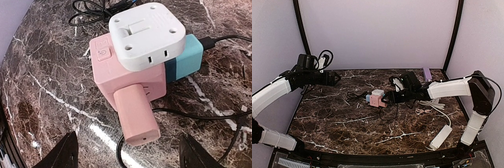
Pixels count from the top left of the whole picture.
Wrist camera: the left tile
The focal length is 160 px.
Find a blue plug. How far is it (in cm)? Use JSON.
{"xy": [189, 61], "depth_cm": 14.9}
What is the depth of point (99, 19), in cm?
26.8
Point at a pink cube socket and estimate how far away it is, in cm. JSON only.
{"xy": [121, 74], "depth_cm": 12.3}
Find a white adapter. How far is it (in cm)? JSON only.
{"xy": [146, 35], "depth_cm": 12.0}
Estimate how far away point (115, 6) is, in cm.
25.4
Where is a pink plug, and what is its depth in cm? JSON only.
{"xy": [136, 112], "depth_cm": 11.6}
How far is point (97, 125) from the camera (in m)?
0.21
